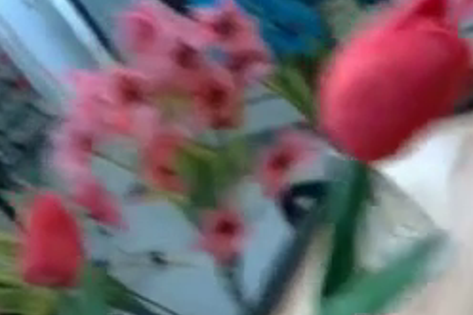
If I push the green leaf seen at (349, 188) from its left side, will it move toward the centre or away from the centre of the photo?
away from the centre

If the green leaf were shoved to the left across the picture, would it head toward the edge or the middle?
the middle

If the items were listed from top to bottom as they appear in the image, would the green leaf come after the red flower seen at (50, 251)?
no

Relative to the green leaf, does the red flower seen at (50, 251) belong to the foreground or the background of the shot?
the background

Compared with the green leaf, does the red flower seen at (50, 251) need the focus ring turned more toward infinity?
yes

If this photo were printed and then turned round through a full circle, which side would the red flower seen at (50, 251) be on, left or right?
left

